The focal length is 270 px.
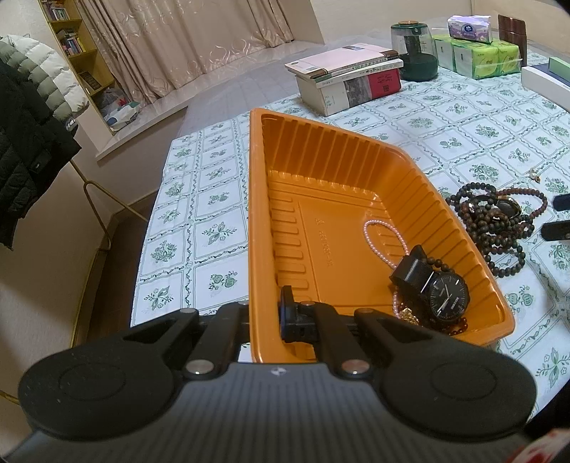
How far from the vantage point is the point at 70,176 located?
112.1 centimetres

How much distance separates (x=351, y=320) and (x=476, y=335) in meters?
0.11

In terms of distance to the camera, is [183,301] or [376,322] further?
[183,301]

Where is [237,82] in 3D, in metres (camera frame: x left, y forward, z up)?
(0.177, 1.019, 0.618)

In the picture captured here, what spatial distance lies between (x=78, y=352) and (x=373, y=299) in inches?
8.14

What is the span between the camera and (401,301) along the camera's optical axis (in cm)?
20.7

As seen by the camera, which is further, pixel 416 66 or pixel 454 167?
pixel 416 66

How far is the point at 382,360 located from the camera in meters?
0.06

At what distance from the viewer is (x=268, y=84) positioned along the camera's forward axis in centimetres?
84.4

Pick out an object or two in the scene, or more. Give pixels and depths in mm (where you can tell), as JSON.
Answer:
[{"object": "pink bead bracelet", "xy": [383, 228]}, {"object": "dark green jar", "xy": [415, 50], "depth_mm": 504}, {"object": "orange plastic tray", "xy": [320, 150], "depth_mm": 295}, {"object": "black watch", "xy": [445, 292], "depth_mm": 178}, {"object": "small trinket", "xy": [533, 175]}]

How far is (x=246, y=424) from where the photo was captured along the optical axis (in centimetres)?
3.9

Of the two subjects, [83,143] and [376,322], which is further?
[83,143]

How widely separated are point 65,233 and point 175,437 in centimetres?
147.7

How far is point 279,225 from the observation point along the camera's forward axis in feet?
0.78

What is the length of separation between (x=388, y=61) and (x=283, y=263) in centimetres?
54.0

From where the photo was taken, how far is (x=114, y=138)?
4.592 feet

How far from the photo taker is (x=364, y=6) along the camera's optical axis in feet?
3.35

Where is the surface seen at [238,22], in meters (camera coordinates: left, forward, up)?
(0.296, 1.549, 1.521)
